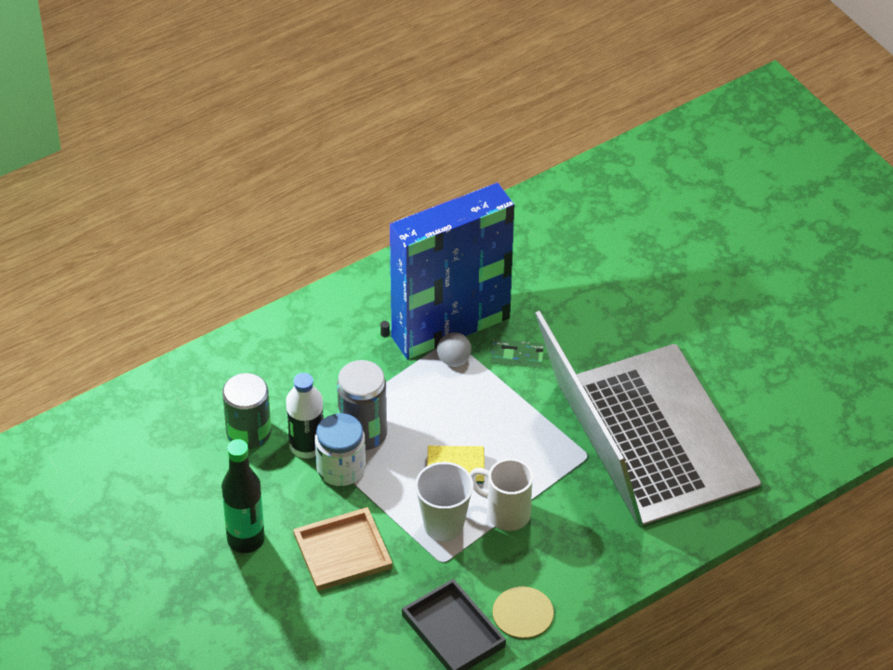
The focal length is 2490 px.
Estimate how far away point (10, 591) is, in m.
3.858
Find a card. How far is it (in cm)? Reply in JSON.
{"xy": [517, 353], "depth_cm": 417.9}
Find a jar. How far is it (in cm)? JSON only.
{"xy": [340, 449], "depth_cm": 391.9}
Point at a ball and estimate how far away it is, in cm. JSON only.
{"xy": [454, 349], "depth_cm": 411.5}
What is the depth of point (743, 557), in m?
4.834
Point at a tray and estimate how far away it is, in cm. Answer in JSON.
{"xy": [342, 549], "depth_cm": 391.0}
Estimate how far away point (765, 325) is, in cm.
422.4
